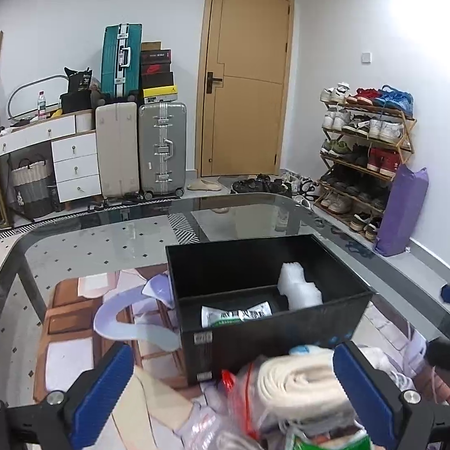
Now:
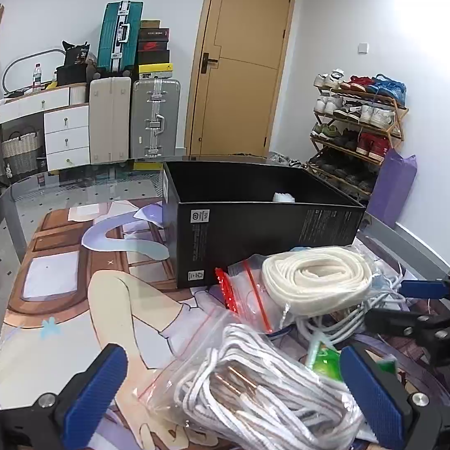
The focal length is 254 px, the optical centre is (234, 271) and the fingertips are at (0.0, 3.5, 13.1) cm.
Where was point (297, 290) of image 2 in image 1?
[285, 399]
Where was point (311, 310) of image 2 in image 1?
[295, 416]
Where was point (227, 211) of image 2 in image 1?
[230, 330]
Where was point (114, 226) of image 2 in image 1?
[124, 306]
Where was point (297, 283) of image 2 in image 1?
[287, 390]
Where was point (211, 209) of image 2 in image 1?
[214, 331]
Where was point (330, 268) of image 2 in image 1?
[320, 373]
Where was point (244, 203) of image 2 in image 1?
[244, 320]
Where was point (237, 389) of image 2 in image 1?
out of view
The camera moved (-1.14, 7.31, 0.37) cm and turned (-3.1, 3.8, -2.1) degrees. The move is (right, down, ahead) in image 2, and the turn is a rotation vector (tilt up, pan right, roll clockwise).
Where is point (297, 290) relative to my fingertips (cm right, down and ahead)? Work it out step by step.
Same point in image 1: (285, 399)
Lens distortion: too large to triangulate
Depth by eye ≈ 15.3 cm
Right of the camera = (x - centre x) × depth / focal length = (297 - 234) × 15.3 / 254 = 3.8 cm
Down from the camera = (y - centre y) × depth / focal length = (290 - 271) × 15.3 / 254 = 1.1 cm
From the fingertips = (right, down, depth) - fingertips = (3.8, 1.1, 15.3) - (0.0, 3.5, 13.1) = (3.8, -2.4, 2.2) cm
Between the fingers? no
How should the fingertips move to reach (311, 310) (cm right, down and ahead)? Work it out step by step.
Same point in image 1: (295, 416)
Lens distortion: too large to triangulate
Depth by eye ≈ 15.0 cm
Right of the camera ≈ 4.7 cm
Down from the camera ≈ 2.4 cm
From the fingertips = (right, down, depth) - fingertips = (4.7, 2.4, 15.0) - (0.0, 3.5, 13.1) = (4.7, -1.1, 1.9) cm
Between the fingers? no
